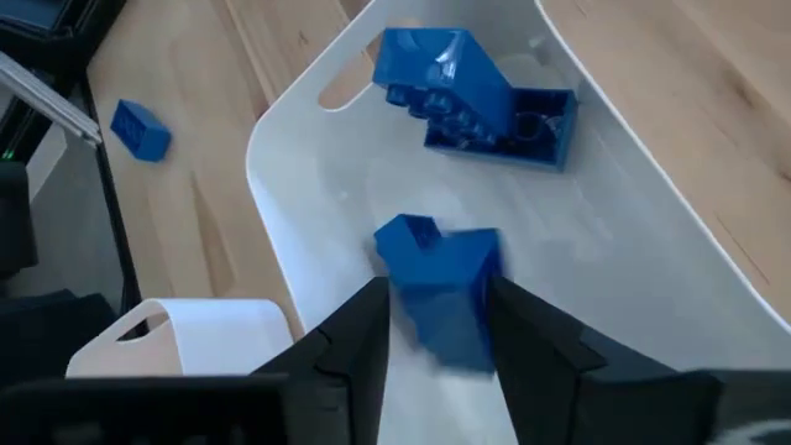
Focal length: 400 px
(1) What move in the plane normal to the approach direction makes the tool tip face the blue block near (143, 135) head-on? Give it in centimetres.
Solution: left 23.7, up 0.6
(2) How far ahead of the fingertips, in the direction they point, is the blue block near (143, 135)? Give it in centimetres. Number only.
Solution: 25.8
